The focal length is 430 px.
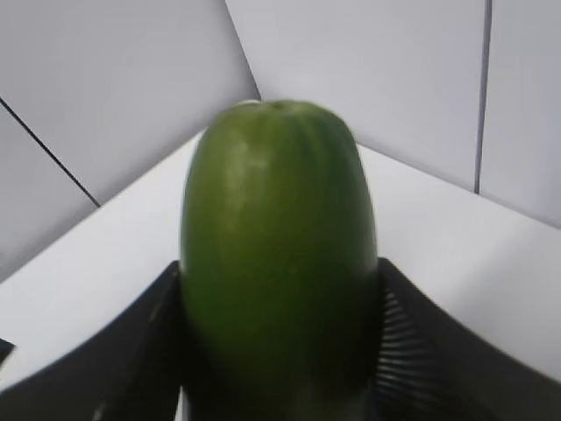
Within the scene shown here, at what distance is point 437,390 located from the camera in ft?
0.22

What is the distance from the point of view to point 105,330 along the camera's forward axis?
0.08 metres

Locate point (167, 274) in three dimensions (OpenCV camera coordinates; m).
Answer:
(-0.027, 0.019, 0.103)

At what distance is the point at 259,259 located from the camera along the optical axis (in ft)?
0.29

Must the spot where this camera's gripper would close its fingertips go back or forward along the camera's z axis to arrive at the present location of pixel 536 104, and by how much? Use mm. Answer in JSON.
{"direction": "forward", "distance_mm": 231}

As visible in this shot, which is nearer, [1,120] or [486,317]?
[486,317]

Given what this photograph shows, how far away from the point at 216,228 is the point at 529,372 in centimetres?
6.2

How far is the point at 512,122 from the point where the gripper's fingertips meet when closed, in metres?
0.34

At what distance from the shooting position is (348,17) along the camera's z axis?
0.45m

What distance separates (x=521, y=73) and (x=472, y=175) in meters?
0.15

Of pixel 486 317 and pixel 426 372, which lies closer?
pixel 426 372

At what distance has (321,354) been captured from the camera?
0.313 ft

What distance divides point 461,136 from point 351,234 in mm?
386

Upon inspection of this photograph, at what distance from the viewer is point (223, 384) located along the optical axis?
0.10 metres

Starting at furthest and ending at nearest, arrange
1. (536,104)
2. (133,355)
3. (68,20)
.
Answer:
1. (68,20)
2. (536,104)
3. (133,355)

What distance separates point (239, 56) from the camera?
736 millimetres

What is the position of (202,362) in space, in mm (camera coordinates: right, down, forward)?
(-19, 39, 100)

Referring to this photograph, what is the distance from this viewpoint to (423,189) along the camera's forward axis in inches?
19.52

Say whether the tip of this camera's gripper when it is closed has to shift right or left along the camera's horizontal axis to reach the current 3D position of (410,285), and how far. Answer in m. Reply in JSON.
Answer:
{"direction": "right", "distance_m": 0.031}

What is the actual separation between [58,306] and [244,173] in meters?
0.56

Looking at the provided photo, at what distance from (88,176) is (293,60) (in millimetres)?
365

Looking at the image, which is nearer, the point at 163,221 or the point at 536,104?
the point at 536,104

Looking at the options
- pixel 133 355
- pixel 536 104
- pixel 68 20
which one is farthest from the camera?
pixel 68 20

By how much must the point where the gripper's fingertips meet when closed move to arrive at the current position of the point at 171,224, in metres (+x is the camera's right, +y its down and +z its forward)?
(-0.151, 0.015, 0.469)

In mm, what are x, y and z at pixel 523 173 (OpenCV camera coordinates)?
(229, -20, 411)

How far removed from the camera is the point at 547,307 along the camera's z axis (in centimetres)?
37.6

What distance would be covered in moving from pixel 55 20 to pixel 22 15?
0.122 feet
